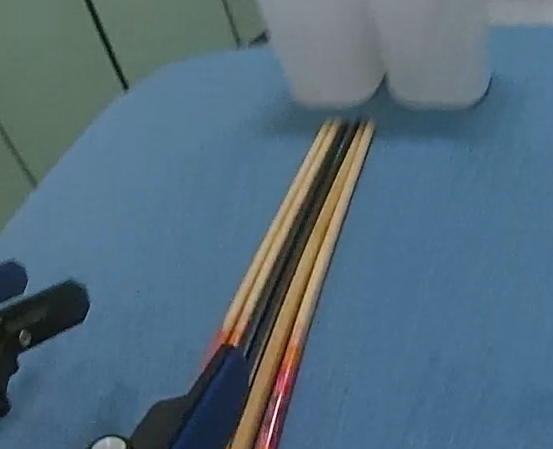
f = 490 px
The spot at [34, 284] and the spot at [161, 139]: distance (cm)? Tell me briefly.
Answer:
Best guess: 15.1 centimeters.
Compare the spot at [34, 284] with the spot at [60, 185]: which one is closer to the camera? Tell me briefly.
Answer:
Should be the spot at [34, 284].
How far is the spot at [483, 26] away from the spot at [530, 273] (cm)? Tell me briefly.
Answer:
About 15.1 centimeters apart.
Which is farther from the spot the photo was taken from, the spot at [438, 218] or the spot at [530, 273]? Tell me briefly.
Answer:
The spot at [438, 218] lies farther out.
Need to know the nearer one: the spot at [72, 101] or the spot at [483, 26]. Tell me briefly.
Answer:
The spot at [483, 26] is closer to the camera.
